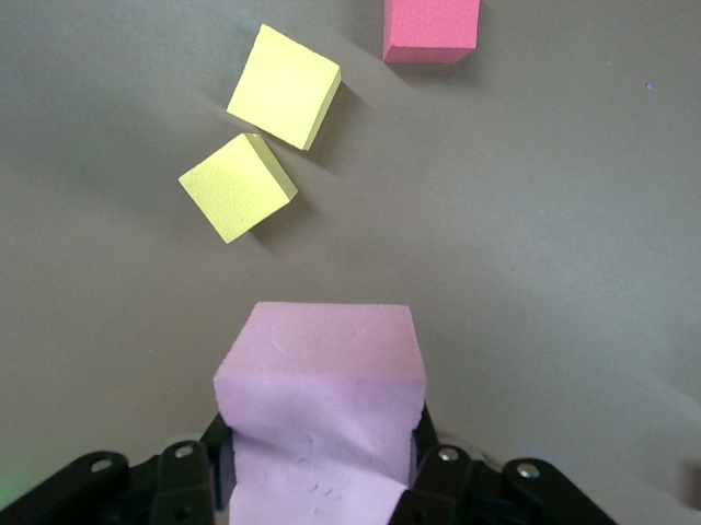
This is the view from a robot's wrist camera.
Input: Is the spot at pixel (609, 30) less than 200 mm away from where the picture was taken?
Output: No.
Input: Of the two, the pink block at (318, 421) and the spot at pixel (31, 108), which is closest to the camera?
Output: The pink block at (318, 421).
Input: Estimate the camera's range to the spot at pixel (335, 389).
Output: About 121 mm.
